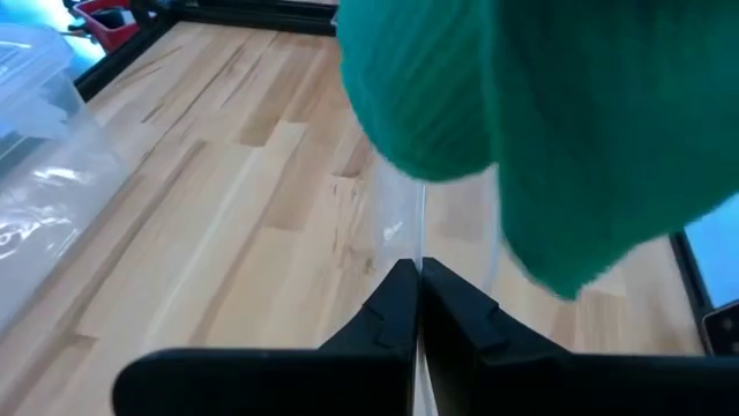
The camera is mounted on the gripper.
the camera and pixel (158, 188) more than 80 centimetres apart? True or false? false
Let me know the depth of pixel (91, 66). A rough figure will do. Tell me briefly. Looks like 54 centimetres.
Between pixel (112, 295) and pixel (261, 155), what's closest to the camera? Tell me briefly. Pixel (112, 295).
